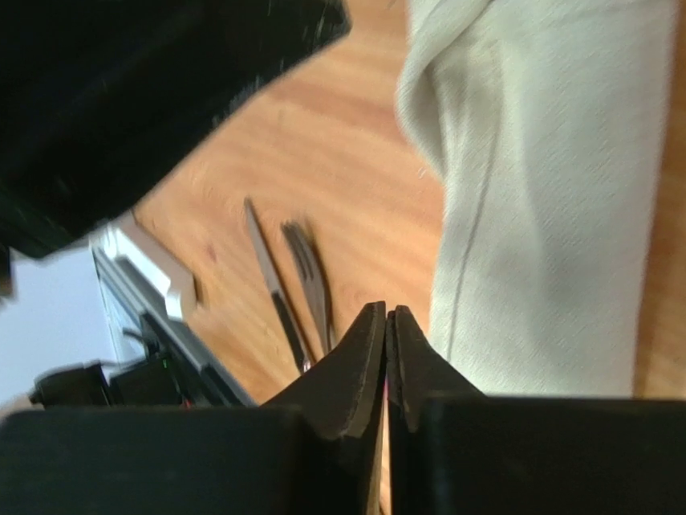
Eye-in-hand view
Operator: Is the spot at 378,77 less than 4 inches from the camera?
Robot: No
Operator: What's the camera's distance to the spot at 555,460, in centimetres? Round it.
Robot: Estimated at 3 centimetres.
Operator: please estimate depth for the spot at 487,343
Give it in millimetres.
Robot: Roughly 181 millimetres.
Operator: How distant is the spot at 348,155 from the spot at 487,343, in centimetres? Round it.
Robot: roughly 11 centimetres
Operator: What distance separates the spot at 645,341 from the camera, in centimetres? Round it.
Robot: Maybe 15 centimetres.
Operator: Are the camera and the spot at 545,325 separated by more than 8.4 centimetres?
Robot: Yes
